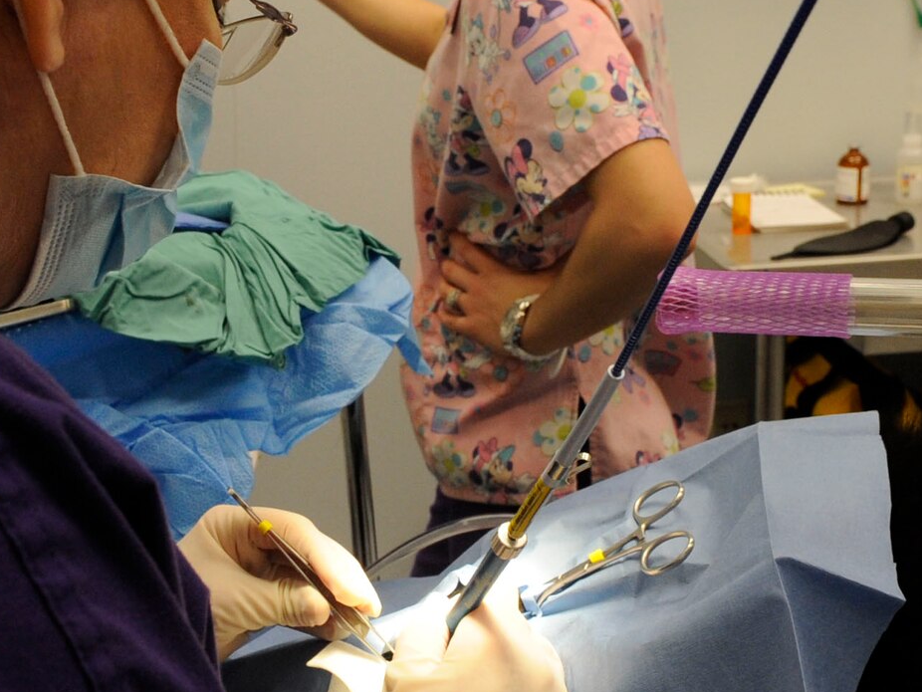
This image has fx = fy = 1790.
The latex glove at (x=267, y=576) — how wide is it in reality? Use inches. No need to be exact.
4 inches
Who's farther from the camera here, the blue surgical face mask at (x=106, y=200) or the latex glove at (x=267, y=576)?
the latex glove
